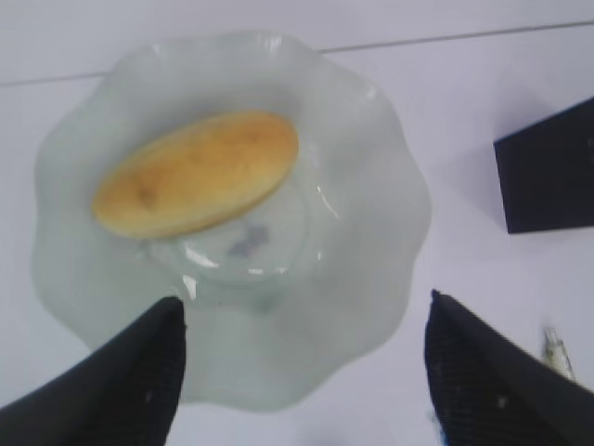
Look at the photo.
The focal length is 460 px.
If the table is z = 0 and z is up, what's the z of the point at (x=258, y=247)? 0 in.
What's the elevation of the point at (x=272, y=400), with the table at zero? 2 in.
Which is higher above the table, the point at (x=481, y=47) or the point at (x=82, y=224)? The point at (x=82, y=224).
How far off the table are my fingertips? 7 in.
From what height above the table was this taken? 12 in.
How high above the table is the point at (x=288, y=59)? 2 in.
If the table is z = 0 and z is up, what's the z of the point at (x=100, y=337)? 2 in.
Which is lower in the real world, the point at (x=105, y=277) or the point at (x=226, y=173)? The point at (x=105, y=277).
